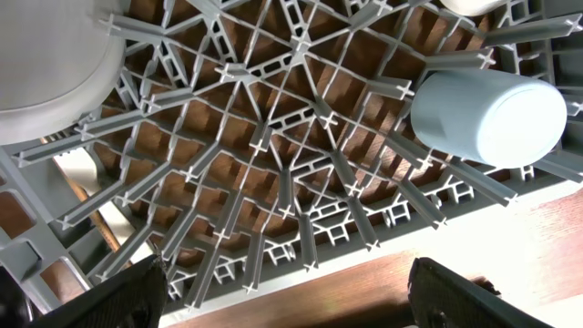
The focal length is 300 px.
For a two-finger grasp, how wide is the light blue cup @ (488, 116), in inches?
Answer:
I'd say 2.5 inches.
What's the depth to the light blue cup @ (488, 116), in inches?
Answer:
The light blue cup @ (488, 116) sits about 7.2 inches away.
